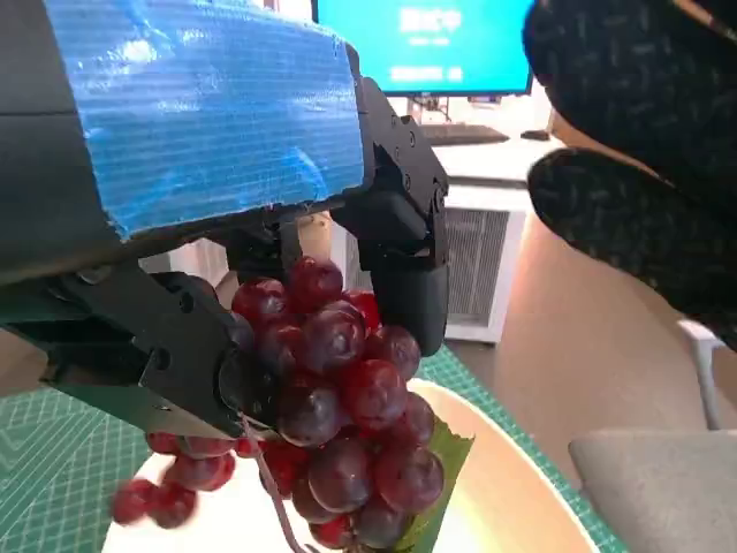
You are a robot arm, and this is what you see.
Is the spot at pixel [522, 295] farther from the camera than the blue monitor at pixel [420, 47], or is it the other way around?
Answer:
spot at pixel [522, 295]
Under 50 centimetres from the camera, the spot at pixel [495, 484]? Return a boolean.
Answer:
True
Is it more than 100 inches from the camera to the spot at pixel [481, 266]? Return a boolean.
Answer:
False
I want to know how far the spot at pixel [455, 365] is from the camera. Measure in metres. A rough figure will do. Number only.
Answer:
0.43
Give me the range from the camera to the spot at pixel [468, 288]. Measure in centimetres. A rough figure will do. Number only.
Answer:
165
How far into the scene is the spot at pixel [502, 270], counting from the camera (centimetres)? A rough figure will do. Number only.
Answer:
160
